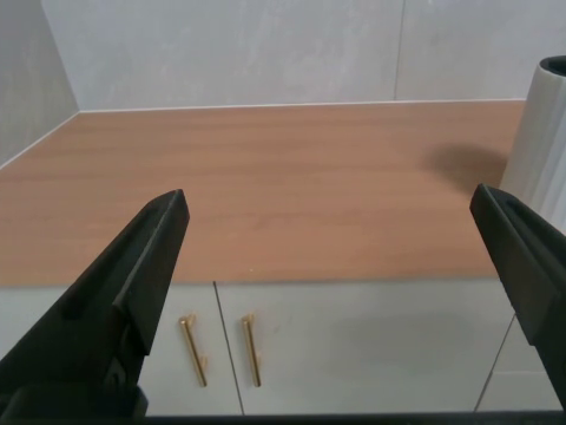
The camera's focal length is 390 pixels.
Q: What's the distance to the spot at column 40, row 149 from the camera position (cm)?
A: It's 79.4 cm away.
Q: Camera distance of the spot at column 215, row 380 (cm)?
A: That's 61.7 cm.
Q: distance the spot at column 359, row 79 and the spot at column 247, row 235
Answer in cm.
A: I'd say 58.4 cm.
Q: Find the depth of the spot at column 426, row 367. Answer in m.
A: Around 0.581 m.
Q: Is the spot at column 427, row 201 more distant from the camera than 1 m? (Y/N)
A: N.
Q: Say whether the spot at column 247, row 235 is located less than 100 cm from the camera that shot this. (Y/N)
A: Y.
